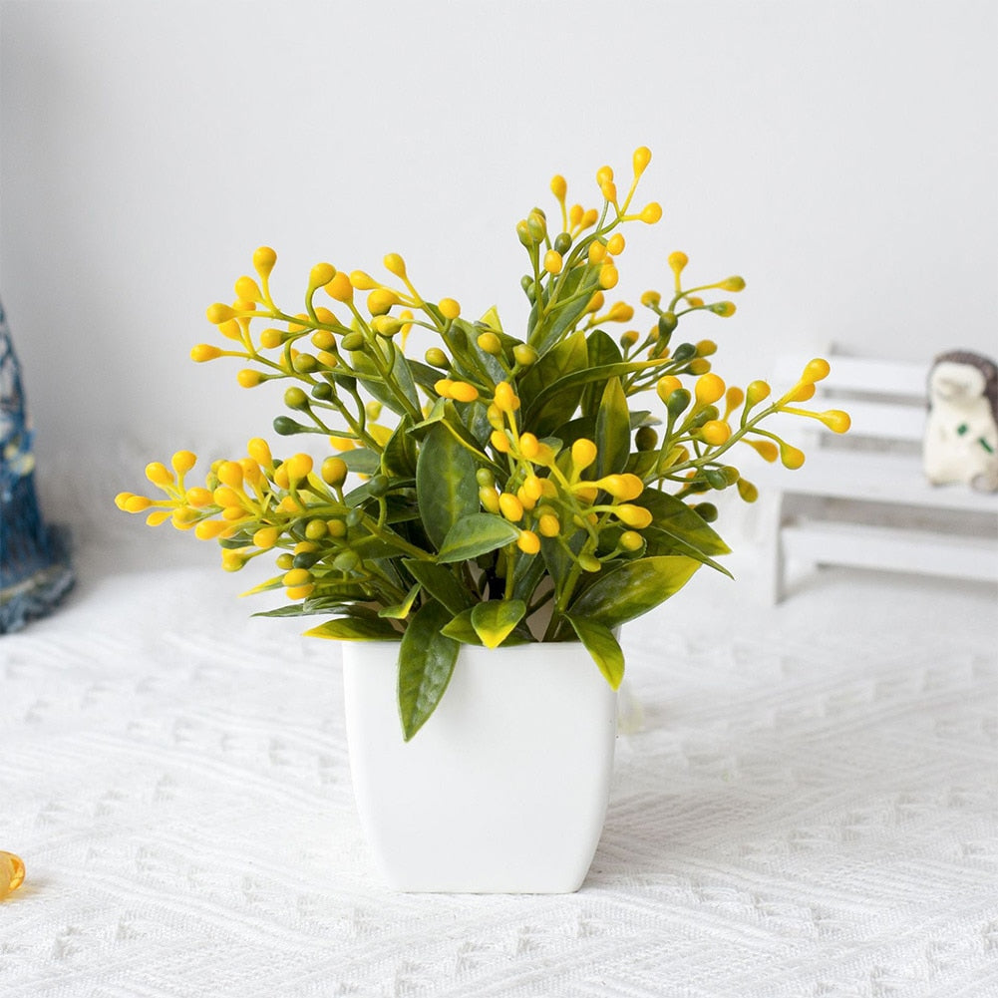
Tell me how wide the potted artificial plant is. -> About 19.2cm.
Tell me how wide the glossy white planter is. -> About 7.0cm.
What is the distance between the camera and the glossy white planter? -> About 54.8cm.
How much distance separates the camera from the potted artificial plant? -> About 52.8cm.
